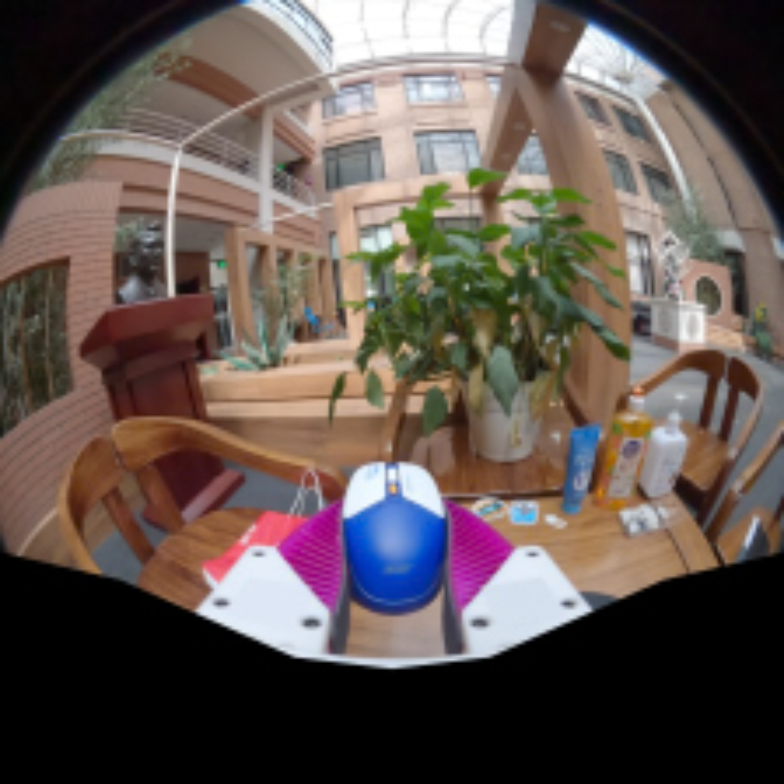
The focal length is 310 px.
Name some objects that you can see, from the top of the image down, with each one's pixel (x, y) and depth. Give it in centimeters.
- wooden podium: [145, 355], 100.6 cm
- orange soap bottle: [628, 432], 37.1 cm
- blue tube: [582, 456], 40.9 cm
- blue sticker: [523, 512], 46.6 cm
- red paper bag: [267, 530], 65.1 cm

